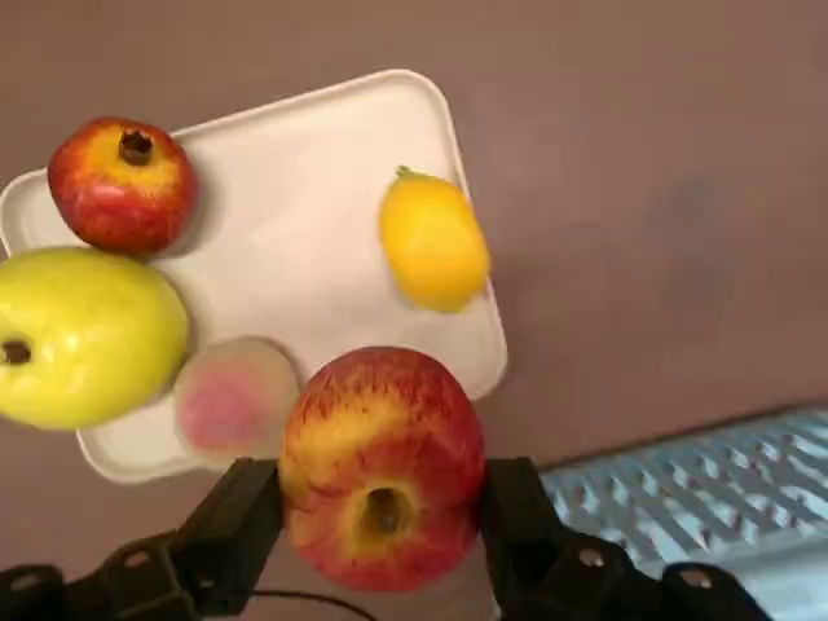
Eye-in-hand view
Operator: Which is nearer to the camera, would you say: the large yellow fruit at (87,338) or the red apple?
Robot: The red apple.
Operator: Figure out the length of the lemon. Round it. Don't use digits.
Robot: Nine centimetres.
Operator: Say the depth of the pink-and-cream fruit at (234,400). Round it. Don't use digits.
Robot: Twenty-nine centimetres.
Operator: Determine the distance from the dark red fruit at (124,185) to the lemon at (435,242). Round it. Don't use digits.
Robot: Seventeen centimetres.
